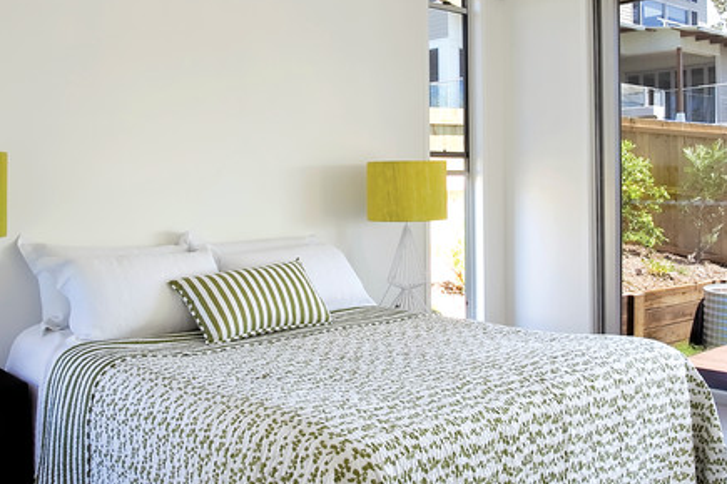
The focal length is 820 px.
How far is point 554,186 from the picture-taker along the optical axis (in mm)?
5027

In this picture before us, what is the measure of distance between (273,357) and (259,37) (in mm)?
1919

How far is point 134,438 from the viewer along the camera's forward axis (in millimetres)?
2489

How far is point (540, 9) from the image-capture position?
5.02 meters

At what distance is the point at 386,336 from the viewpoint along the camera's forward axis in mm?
3228

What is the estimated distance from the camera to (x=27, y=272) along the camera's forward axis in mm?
3472

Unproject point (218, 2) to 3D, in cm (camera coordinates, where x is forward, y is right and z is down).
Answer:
(397, -71, -118)

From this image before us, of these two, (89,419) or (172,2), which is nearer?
(89,419)

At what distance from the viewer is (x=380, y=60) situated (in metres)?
4.64

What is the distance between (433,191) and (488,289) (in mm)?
1188

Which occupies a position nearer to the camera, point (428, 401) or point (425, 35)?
point (428, 401)

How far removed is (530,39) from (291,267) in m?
2.47

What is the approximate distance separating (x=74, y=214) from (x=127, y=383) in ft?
3.95

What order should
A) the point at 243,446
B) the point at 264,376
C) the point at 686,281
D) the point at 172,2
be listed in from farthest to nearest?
the point at 686,281
the point at 172,2
the point at 264,376
the point at 243,446

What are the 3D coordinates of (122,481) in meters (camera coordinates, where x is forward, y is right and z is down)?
(2.55, -0.71, 0.71)

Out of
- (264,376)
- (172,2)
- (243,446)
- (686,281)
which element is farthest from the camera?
(686,281)

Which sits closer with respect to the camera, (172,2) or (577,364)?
(577,364)

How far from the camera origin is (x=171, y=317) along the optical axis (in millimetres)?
3323

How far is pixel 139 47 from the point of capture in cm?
373

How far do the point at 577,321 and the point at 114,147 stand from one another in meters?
2.88

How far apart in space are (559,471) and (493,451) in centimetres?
29

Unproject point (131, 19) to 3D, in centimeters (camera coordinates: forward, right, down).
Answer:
(369, -105, -102)

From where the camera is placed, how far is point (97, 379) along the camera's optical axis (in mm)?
2752
